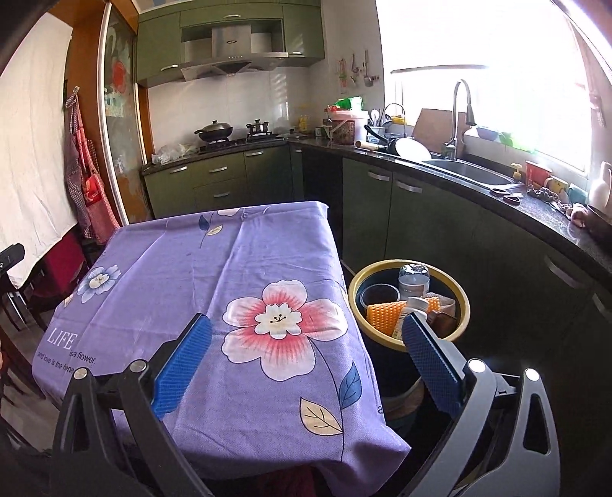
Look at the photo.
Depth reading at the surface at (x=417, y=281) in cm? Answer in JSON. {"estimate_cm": 42.7}
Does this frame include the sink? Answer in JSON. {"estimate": true}
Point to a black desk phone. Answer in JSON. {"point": null}
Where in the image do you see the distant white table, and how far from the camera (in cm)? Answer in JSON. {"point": null, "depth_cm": null}
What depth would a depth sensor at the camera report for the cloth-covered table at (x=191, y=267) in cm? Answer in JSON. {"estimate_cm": 42.9}
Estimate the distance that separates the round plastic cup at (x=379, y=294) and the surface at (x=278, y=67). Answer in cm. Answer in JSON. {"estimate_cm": 256.2}
